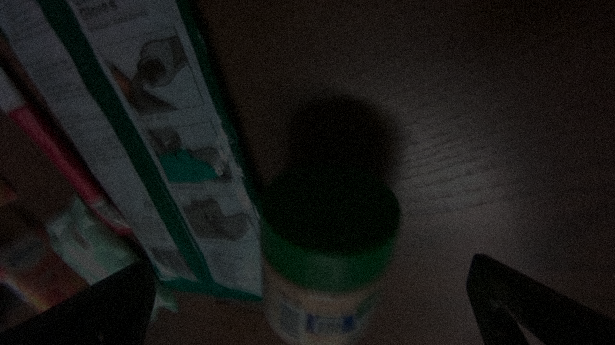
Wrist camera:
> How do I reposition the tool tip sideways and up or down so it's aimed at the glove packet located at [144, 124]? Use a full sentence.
The in-plane displacement between the gripper axis and the glove packet located at [144, 124] amounts to 94 mm to the left and 21 mm up.
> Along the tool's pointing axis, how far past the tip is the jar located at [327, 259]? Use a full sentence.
The jar located at [327, 259] lies ahead of the gripper tips, along the gripper axis, by 23 mm.
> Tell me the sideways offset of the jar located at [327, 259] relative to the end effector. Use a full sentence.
The lateral offset of the jar located at [327, 259] from the gripper fingertips is 9 mm to the right.
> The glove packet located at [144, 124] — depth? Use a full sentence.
In this image, the depth of the glove packet located at [144, 124] is roughly 180 mm.
